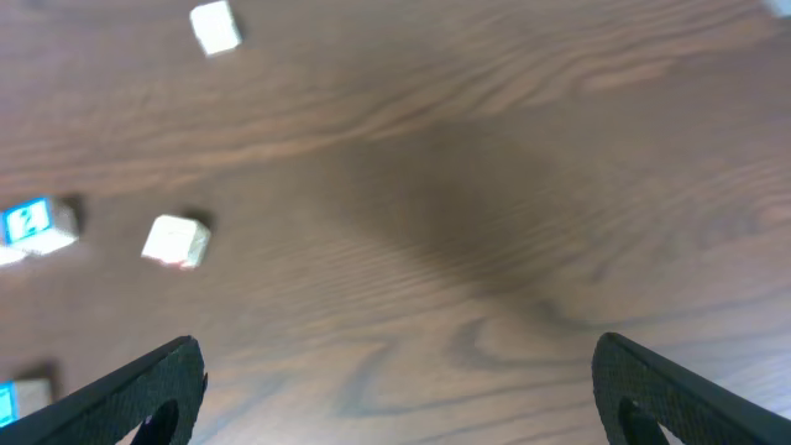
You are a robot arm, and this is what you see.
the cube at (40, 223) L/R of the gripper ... left
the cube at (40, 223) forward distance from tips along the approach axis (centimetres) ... 19.5
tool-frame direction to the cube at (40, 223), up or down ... down
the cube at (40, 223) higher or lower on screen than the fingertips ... higher
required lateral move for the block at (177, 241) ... left
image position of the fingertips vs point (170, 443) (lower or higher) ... higher
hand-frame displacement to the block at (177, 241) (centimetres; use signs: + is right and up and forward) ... -16.3, -6.8, 19.4
